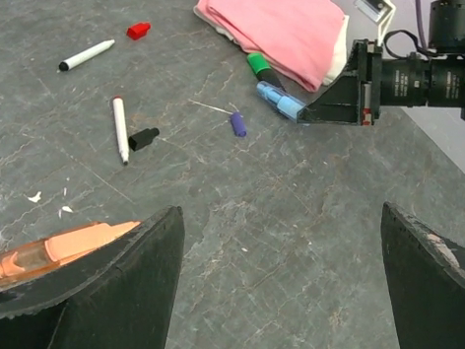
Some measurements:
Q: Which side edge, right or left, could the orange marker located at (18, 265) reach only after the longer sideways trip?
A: Right.
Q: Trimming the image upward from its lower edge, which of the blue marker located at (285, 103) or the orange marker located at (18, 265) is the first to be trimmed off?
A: The orange marker.
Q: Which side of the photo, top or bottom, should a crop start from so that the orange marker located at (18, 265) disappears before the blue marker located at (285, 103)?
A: Bottom.
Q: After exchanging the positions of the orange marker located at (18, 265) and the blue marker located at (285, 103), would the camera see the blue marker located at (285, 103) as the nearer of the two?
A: Yes.
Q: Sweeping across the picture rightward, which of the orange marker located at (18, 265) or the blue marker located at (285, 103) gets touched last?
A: The blue marker.
